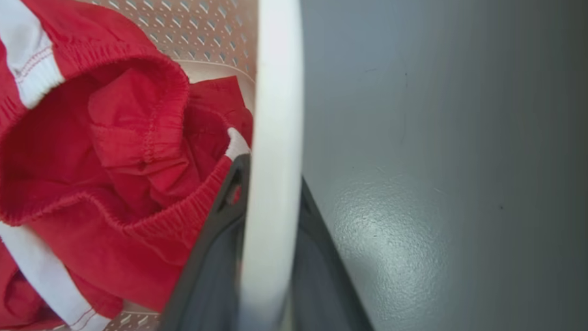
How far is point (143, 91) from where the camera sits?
0.460 ft

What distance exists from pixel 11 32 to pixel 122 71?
47 millimetres

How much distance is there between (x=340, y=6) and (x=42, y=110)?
21.7 centimetres

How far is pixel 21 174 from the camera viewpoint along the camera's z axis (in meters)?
0.14

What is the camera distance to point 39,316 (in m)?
0.18

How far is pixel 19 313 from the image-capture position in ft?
0.56

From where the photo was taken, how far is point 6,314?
0.546ft

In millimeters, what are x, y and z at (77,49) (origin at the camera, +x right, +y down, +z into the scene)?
(-91, -49, 121)

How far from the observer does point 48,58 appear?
0.12 meters

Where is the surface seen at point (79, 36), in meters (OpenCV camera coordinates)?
(-0.092, -0.056, 0.123)

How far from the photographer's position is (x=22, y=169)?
0.463ft

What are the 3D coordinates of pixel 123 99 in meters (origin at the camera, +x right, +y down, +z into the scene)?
(-0.078, -0.030, 0.136)

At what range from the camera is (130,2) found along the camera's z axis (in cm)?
17.7

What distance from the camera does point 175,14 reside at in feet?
0.60
